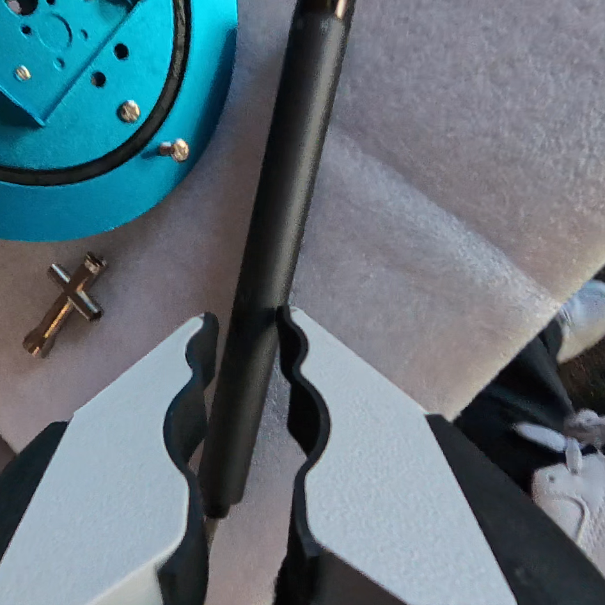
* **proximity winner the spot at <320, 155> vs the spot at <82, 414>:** The spot at <82, 414>
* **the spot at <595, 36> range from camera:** 14.7 cm
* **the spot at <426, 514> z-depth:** 7.5 cm
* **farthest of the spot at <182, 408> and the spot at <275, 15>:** The spot at <275, 15>
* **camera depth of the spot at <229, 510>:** 16.4 cm
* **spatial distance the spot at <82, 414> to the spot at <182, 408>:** 1.9 cm
